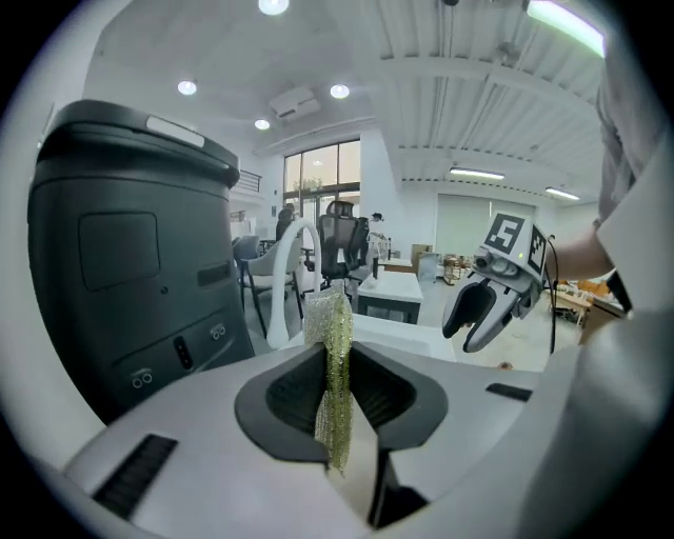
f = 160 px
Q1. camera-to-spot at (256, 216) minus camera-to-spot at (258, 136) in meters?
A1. 1.69 m

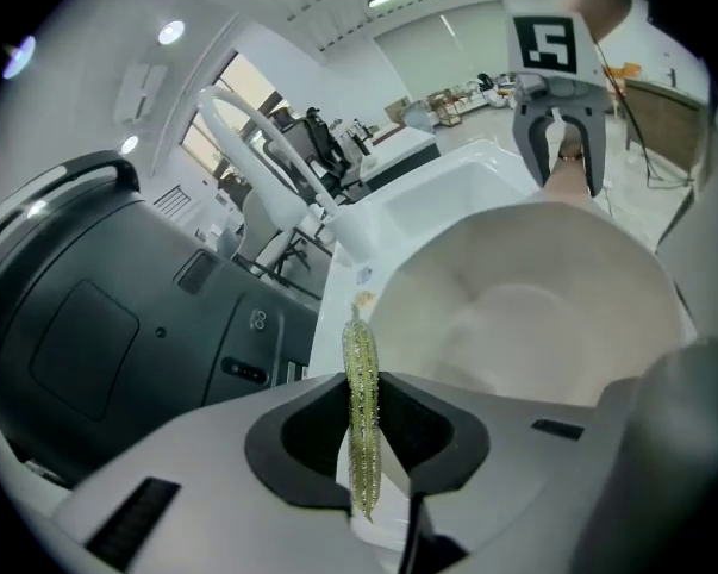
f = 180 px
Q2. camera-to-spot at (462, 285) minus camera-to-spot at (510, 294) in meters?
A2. 0.05 m

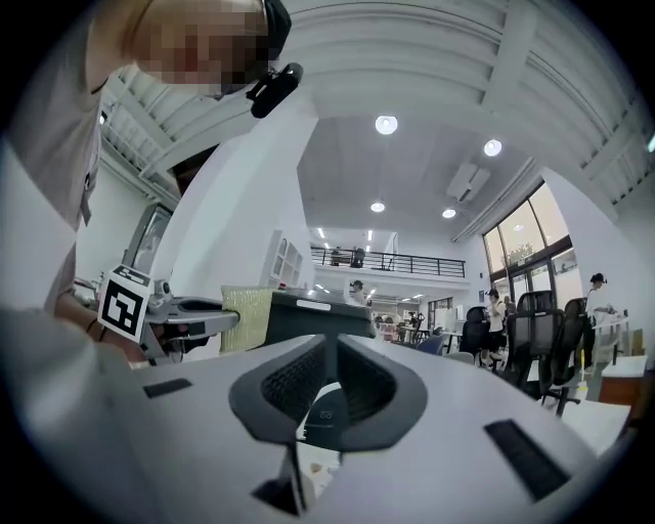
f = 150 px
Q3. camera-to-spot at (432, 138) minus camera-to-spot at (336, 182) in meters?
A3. -2.08 m

